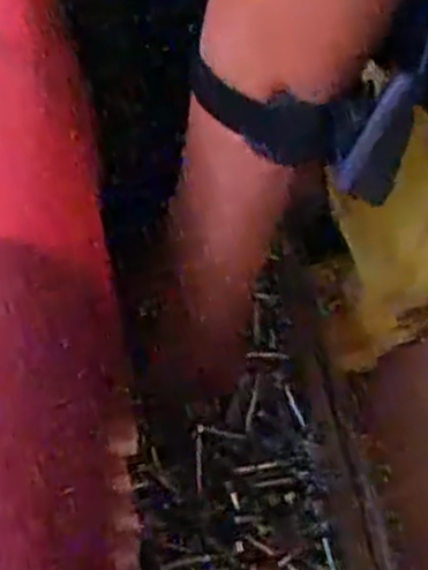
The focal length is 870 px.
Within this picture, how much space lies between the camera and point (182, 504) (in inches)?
24.43

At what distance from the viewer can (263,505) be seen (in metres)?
0.626

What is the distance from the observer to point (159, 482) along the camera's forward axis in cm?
62.3

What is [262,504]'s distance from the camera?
62.7 centimetres

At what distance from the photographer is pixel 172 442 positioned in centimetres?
63.5

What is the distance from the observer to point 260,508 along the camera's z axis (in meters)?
0.626

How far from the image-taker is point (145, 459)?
0.627 m
